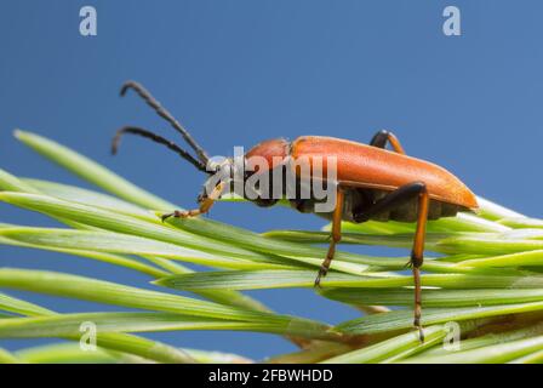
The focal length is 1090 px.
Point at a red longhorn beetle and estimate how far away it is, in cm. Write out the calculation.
Pixel: (355, 183)
Edge pixels: (123, 129), (475, 209)
Size in pixels = sqrt((475 - 123)^2 + (209 - 129)^2) = 361 px
Real size ≈ 2.2 cm
Distance = focal length * real size / size in pixels = 1090 * 2.2 / 361 = 6.6 cm
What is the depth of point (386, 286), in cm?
5.5
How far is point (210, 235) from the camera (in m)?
0.055
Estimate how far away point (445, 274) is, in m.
0.055
